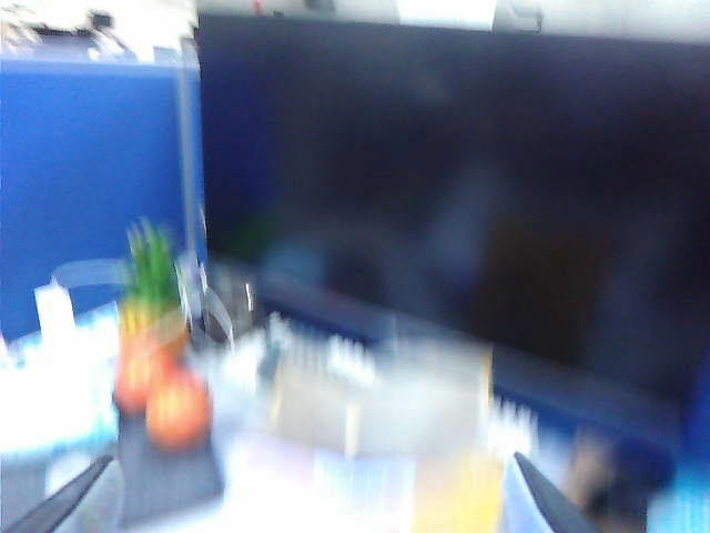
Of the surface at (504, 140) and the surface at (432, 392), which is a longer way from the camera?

The surface at (504, 140).

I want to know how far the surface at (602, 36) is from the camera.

Roughly 397 mm.

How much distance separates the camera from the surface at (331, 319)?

Roughly 811 mm.

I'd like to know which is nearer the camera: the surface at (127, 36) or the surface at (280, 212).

The surface at (280, 212).

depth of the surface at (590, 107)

Roughly 415 mm.

